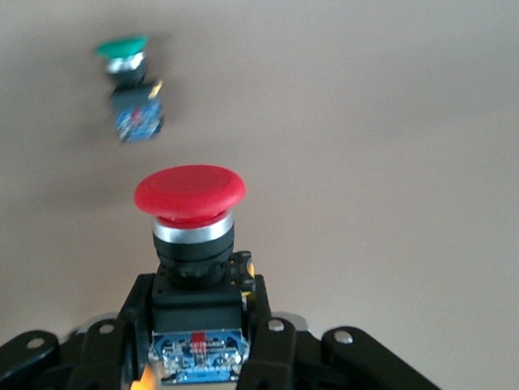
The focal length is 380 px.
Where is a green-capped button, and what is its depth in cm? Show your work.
Pixel: (127, 46)
Endpoints: (96, 51), (144, 45)
Apparent size = √((144 - 96)² + (51 - 45)²) = 48 px
Actual size ≈ 3.7 cm
Depth = focal length · actual size / apparent size = 380 · 3.7 / 48 = 29.3 cm
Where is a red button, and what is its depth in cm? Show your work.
Pixel: (190, 196)
Endpoints: (134, 196), (243, 196)
Apparent size = 243 - 134 = 109 px
Actual size ≈ 3.9 cm
Depth = focal length · actual size / apparent size = 380 · 3.9 / 109 = 13.6 cm
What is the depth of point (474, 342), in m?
0.488
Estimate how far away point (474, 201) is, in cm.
40.3
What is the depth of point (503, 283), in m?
0.452
